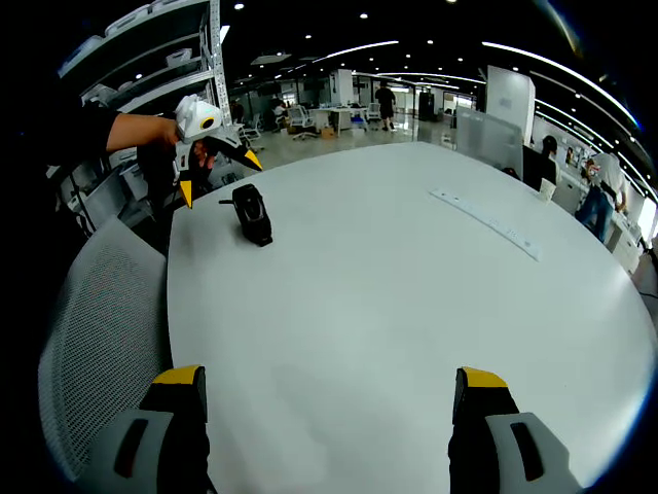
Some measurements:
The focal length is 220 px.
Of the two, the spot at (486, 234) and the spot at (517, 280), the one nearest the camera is the spot at (517, 280).
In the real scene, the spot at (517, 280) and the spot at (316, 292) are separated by 12.2 inches, point to point.
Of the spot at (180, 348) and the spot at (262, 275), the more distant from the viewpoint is the spot at (262, 275).
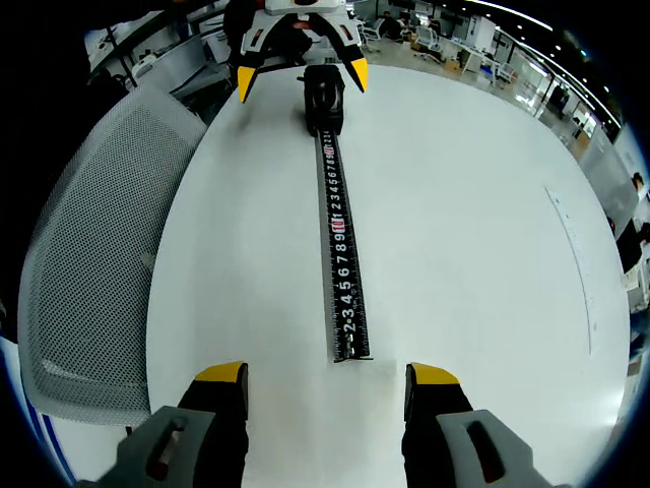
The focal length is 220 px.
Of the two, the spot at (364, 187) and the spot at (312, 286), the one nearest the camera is the spot at (312, 286).
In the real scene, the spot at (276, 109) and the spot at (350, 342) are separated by 12.5 inches, point to point.
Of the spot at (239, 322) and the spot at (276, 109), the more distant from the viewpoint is the spot at (276, 109).
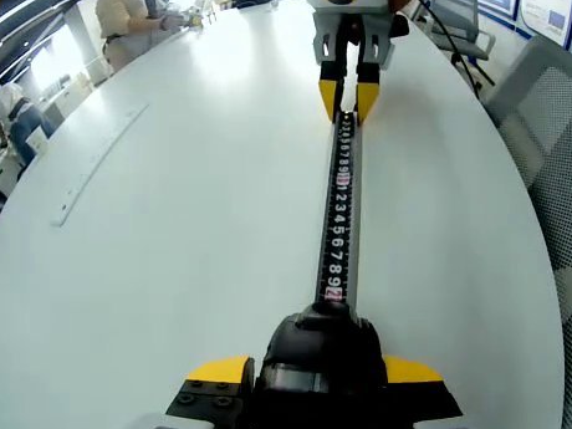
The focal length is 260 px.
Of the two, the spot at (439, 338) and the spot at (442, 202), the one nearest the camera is the spot at (439, 338).
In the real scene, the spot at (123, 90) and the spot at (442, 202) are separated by 32.9 inches, point to point.
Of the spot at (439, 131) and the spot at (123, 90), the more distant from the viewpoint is the spot at (123, 90).
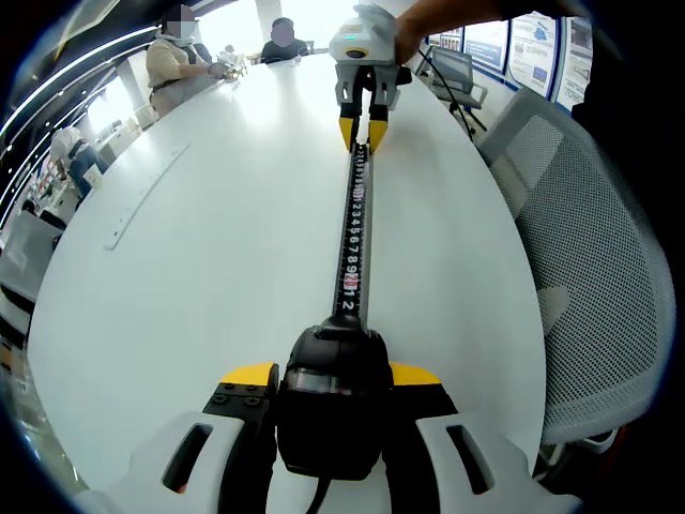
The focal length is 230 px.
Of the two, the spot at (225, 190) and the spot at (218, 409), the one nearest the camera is the spot at (218, 409).
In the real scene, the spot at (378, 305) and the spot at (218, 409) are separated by 5.5 inches, point to point.
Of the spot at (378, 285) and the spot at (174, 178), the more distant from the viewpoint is the spot at (174, 178).
